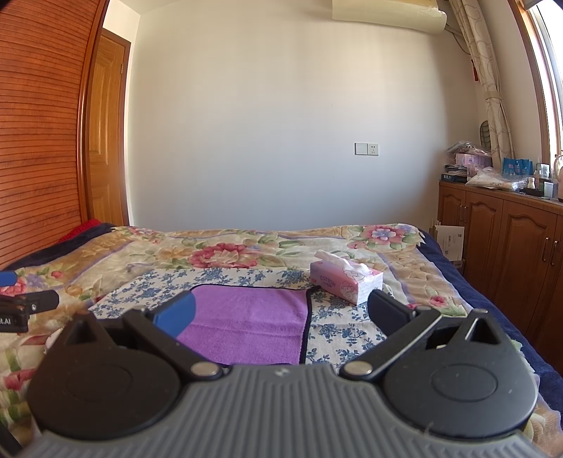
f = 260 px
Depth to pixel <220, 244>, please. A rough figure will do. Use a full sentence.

From the viewpoint of this photo, pixel <220, 244> is 1.0 metres away.

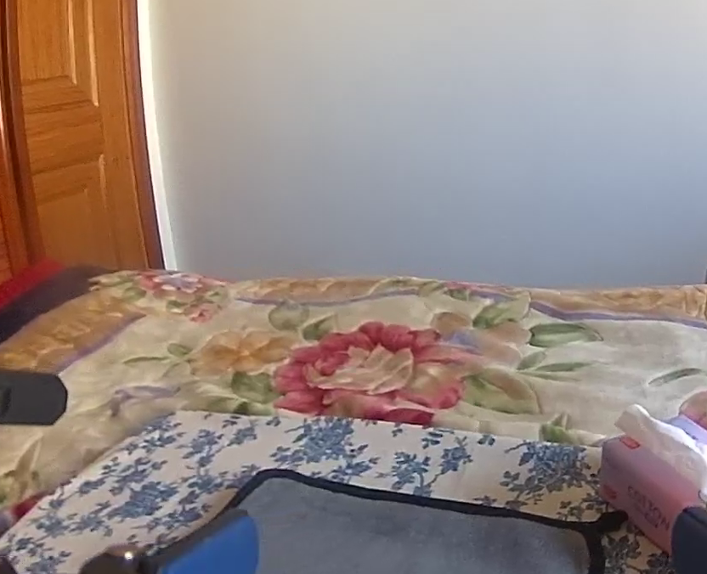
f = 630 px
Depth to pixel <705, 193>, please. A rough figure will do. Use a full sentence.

From the viewpoint of this photo, pixel <705, 193> is 1.4 metres away.

